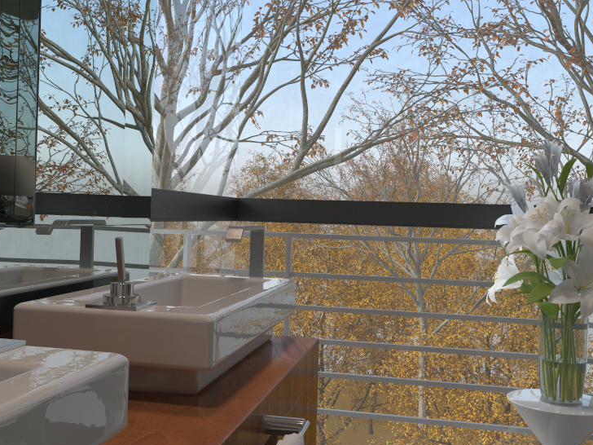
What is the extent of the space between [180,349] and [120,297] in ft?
0.45

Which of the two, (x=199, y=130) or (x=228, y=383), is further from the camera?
(x=199, y=130)

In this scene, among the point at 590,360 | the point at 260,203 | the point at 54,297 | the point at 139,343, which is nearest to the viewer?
the point at 139,343

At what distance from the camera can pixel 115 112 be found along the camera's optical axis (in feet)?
5.38

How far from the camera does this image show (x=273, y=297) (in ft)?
5.14

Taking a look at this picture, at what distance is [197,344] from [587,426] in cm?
147

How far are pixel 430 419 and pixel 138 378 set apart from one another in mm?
5624

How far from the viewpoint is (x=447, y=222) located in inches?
108

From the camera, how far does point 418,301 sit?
3602cm

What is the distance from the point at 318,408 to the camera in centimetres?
698

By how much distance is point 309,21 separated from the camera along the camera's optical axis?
15.6 m

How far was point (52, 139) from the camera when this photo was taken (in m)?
1.36

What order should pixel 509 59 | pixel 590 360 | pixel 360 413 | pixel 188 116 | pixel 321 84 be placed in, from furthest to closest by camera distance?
pixel 321 84, pixel 360 413, pixel 590 360, pixel 509 59, pixel 188 116

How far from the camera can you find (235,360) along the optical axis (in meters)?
1.45

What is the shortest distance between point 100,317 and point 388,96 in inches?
158

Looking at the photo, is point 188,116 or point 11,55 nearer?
point 11,55

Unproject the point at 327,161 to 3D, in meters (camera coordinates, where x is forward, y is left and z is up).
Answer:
(14.88, -0.64, 1.25)

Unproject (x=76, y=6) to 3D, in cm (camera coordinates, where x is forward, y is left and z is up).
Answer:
(144, 45, 44)

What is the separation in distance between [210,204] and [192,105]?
11.5 meters

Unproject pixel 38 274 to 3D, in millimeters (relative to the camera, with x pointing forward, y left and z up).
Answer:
(1364, 497, -100)

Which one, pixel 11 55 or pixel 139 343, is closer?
pixel 139 343

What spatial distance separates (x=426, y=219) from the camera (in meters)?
2.76

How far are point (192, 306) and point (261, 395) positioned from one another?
640mm
